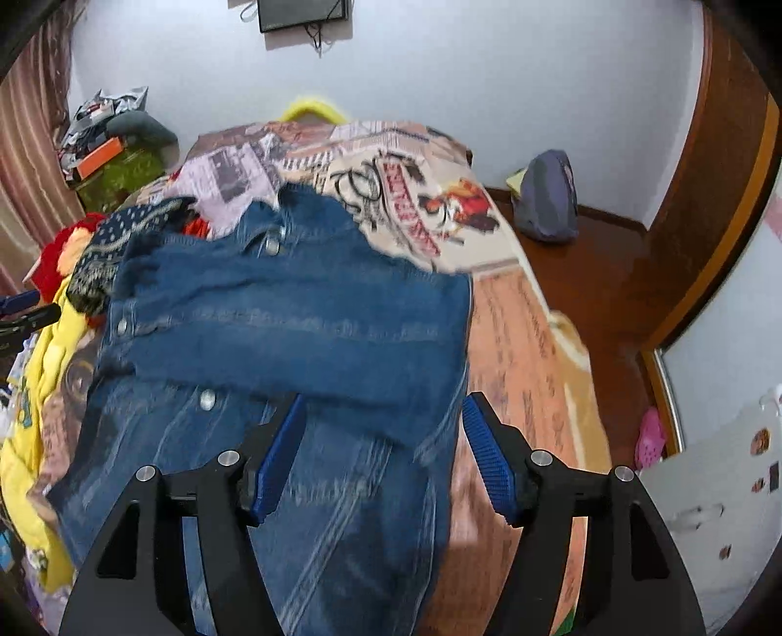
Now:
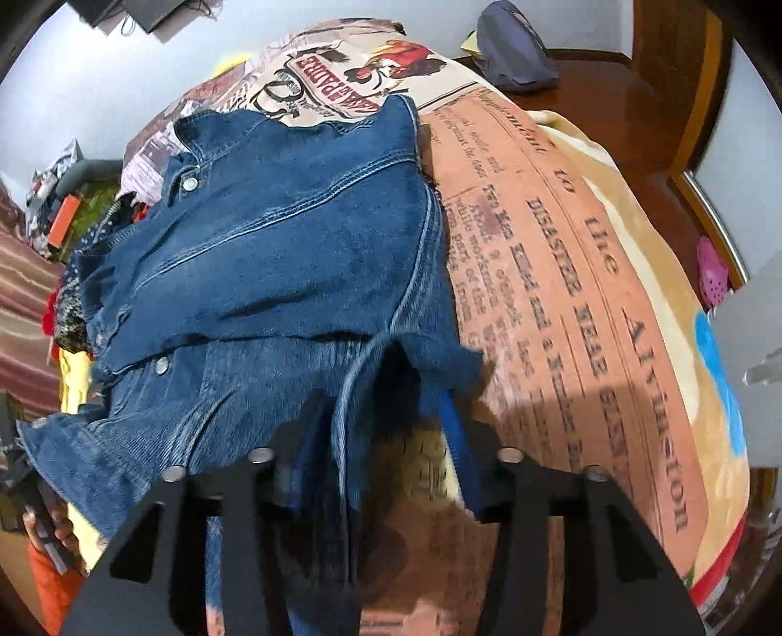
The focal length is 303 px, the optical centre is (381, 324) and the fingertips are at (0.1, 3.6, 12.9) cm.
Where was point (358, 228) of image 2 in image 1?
[413, 374]
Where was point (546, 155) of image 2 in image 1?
[545, 361]
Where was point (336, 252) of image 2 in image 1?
[396, 385]
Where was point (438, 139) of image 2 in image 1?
[478, 317]
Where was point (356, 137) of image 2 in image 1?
[425, 295]
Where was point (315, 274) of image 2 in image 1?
[378, 395]
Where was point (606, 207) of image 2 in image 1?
[569, 409]
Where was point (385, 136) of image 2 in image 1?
[448, 309]
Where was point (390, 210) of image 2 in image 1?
[438, 372]
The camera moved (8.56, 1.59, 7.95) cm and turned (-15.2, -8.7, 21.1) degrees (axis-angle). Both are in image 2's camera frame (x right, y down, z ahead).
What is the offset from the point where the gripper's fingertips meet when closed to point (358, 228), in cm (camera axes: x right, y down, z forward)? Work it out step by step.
Match in image 1: (413, 374)
Lens distortion: small
With the camera's turn undone = (413, 374) rotated by (15.2, 8.7, -21.1) degrees = (461, 271)
Parallax in x = 461 - 358 = 103 px
Pixels from centre = 461 - 381 = 80 px
Depth = (focal length × move right - pixels from centre × move ahead) / parallax = (303 × 8.56 - 80 × 7.95) / 103 = (2593.68 - 636) / 103 = 1957.68 / 103 = 19.0 cm
Right of the camera ≈ -1.5 cm
Down from the camera ≈ -6.2 cm
From the fingertips = (right, down, depth) - fingertips = (-1.5, -6.2, 19.0) - (0.1, 3.6, 12.9) = (-1.6, -9.8, 6.1) cm
Between the fingers? no
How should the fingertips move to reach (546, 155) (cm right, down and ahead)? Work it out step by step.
Match in image 1: (545, 361)
Lens distortion: too large to triangulate
Estimated depth ≈ 16.7 cm
Right of the camera ≈ 11.7 cm
Down from the camera ≈ -12.0 cm
From the fingertips = (right, down, depth) - fingertips = (11.7, -12.0, 16.7) - (0.1, 3.6, 12.9) = (11.6, -15.6, 3.8) cm
Between the fingers? no
